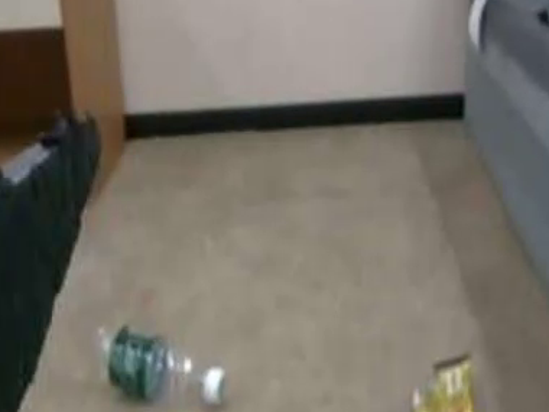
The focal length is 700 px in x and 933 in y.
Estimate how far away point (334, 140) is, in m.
1.608
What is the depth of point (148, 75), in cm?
165.3
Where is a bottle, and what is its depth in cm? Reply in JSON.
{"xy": [149, 372], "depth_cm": 87.6}
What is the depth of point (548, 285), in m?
1.017
